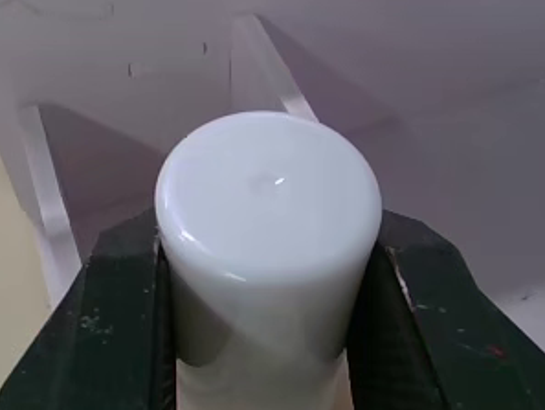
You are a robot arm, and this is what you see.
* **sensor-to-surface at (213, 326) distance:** 8.2 cm
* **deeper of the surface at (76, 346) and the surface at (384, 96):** The surface at (384, 96)
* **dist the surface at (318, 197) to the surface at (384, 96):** 13.1 cm
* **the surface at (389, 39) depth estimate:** 18.6 cm
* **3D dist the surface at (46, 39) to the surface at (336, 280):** 9.4 cm
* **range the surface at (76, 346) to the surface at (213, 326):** 2.0 cm
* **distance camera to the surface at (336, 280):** 7.8 cm
